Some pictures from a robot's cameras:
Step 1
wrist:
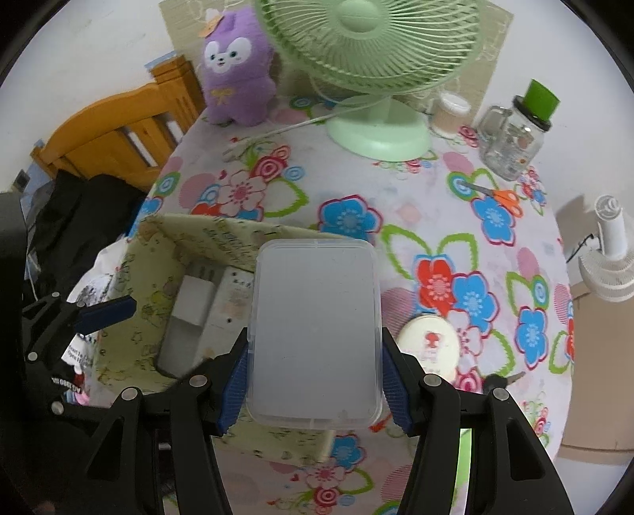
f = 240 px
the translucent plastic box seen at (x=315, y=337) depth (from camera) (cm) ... 9.6
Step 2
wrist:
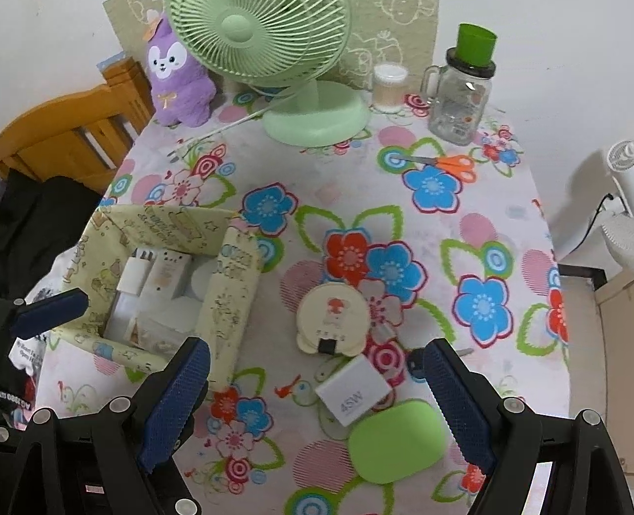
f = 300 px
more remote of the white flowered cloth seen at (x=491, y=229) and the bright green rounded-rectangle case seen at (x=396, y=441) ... white flowered cloth
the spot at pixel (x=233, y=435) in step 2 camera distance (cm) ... 26.2
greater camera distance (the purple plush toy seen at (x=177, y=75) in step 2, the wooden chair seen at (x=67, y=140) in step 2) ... wooden chair
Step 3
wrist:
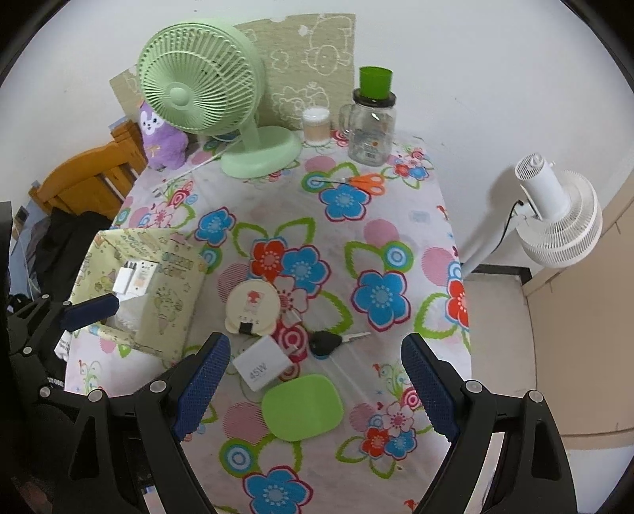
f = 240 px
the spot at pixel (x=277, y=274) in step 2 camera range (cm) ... 34.2
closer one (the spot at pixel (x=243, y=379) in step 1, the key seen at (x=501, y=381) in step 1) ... spot at pixel (x=243, y=379) in step 1
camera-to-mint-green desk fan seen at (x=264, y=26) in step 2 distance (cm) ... 23.1
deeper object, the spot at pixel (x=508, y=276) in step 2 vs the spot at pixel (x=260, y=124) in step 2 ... spot at pixel (x=260, y=124) in step 2
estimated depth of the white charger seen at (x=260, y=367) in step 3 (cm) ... 25.6
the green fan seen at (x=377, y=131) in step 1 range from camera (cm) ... 31.1
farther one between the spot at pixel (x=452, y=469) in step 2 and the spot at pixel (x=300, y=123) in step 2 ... spot at pixel (x=300, y=123) in step 2
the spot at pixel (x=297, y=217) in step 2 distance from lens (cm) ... 37.5
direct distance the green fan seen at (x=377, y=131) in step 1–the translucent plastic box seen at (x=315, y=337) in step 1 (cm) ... 33.1
